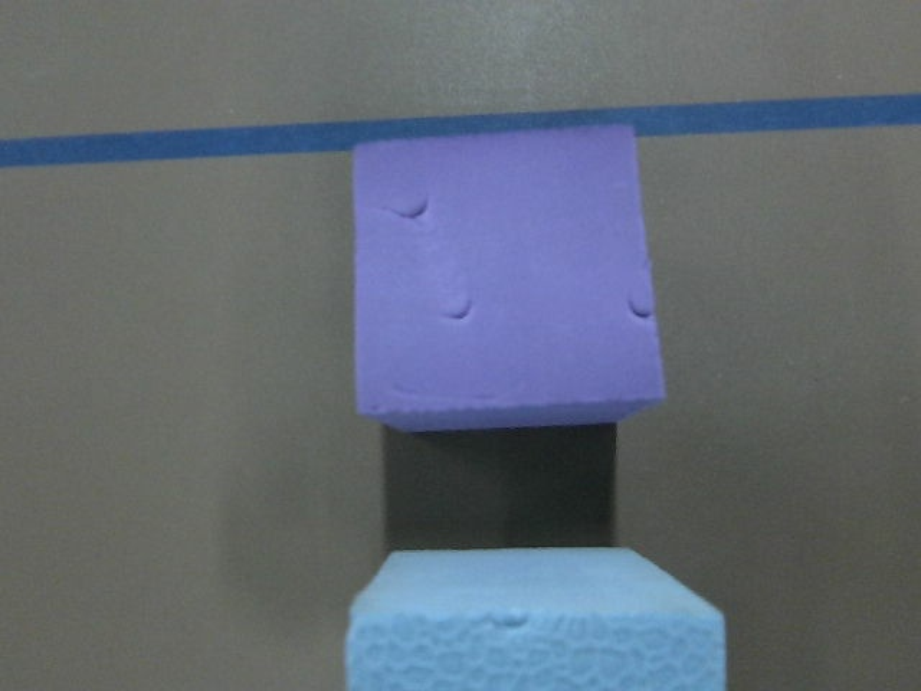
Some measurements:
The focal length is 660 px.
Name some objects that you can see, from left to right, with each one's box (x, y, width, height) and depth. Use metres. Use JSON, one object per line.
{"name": "light blue foam block", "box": [345, 548, 380, 143], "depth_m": 0.117}
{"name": "purple foam cube", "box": [354, 127, 311, 303], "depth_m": 0.145}

